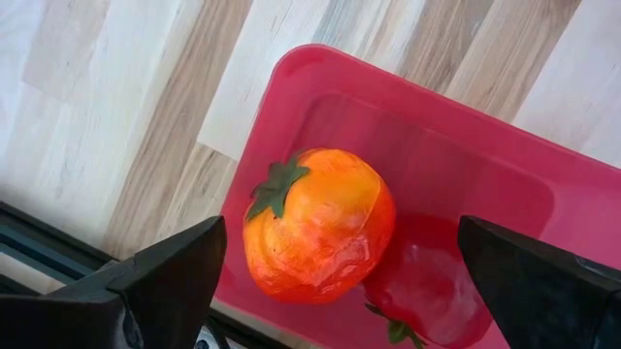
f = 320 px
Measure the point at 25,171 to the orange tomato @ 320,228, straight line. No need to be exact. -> 24 cm
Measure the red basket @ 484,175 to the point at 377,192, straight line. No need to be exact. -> 10 cm
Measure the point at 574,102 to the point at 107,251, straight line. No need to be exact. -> 33 cm
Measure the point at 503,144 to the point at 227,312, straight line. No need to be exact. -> 22 cm
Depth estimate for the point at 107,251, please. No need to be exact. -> 23 cm
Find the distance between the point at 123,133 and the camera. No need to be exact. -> 22 cm
